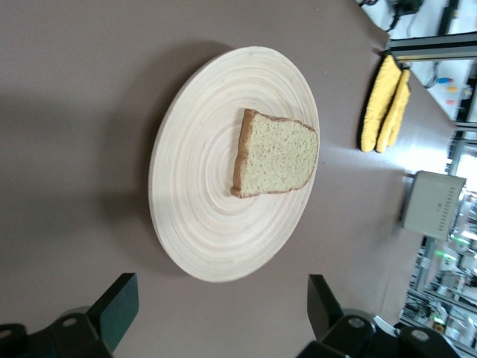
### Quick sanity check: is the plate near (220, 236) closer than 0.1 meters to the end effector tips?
no

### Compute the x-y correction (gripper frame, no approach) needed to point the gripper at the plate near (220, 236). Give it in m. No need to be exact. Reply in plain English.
The alignment correction needed for the plate near (220, 236) in gripper coordinates is 0.02 meters to the left and 0.03 meters down.

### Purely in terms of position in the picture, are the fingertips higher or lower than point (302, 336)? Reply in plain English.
In the picture, the fingertips appear higher than point (302, 336).

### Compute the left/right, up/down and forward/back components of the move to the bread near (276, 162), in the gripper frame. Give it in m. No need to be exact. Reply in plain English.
The gripper should go 0.06 meters to the right, 0.07 meters up and 0.26 meters forward.

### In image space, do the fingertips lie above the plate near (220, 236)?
No.

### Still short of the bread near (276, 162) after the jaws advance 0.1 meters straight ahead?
yes

